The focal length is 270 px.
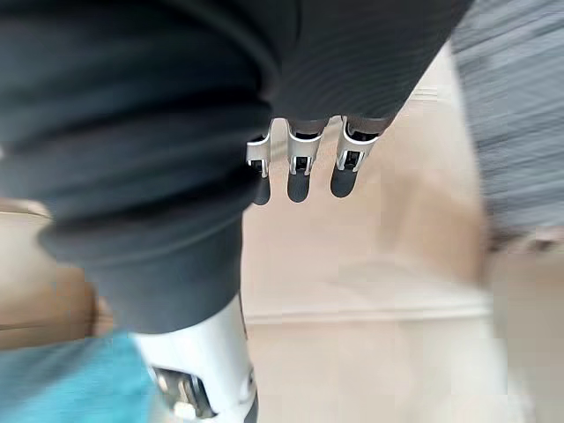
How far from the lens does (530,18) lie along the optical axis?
46.1 cm

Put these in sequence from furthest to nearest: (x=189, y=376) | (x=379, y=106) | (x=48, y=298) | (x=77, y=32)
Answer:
(x=48, y=298) > (x=379, y=106) > (x=189, y=376) > (x=77, y=32)

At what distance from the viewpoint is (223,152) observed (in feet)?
0.18

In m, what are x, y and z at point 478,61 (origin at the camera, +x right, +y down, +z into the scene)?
(0.384, -0.306, 0.498)

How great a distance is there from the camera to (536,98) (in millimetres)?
445

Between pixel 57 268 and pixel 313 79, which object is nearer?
pixel 313 79

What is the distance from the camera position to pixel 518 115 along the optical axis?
456 mm

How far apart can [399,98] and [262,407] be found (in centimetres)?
28.1

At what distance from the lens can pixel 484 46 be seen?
0.50 metres

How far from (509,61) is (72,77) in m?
0.68

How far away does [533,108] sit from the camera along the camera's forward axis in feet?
1.46

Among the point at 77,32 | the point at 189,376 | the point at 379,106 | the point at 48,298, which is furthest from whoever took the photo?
the point at 48,298

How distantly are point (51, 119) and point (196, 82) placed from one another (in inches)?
0.93

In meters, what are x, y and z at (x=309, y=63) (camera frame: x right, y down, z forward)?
(0.008, -0.038, 0.064)

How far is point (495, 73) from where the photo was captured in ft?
1.58

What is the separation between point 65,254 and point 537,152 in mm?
624

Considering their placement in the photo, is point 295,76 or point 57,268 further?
point 57,268

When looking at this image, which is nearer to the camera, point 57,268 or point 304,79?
point 304,79

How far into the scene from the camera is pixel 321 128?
0.14m

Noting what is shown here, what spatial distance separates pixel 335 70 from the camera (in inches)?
2.66

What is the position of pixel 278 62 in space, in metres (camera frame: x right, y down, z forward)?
(0.001, -0.035, 0.059)

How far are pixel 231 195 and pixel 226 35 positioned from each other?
29 millimetres

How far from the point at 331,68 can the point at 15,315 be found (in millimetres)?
615
